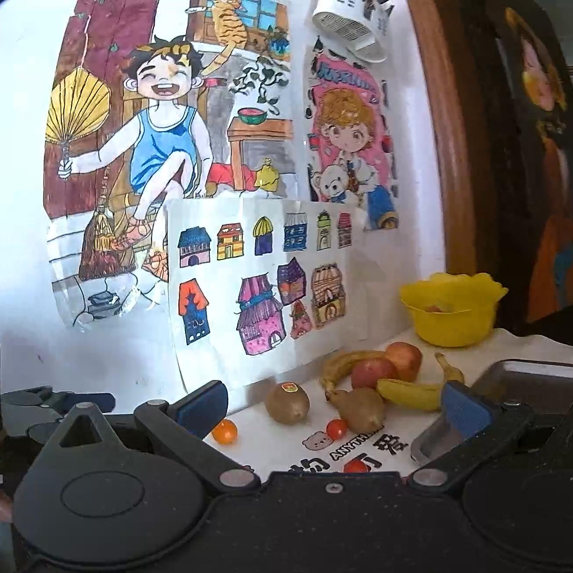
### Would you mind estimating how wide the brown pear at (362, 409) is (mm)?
59 millimeters

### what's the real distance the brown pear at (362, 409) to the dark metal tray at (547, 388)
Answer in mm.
281 millimeters

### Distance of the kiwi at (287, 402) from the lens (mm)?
405 millimeters

